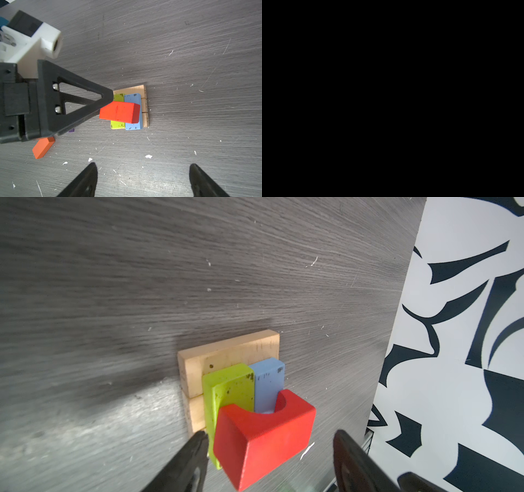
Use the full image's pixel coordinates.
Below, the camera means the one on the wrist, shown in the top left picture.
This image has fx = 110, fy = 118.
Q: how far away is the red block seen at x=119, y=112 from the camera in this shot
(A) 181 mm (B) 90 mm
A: (A) 181 mm
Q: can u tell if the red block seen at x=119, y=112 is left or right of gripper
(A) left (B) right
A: (A) left
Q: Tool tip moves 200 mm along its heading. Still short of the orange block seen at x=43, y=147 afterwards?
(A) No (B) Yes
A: (A) No
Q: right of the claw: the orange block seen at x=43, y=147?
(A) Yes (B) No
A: (B) No
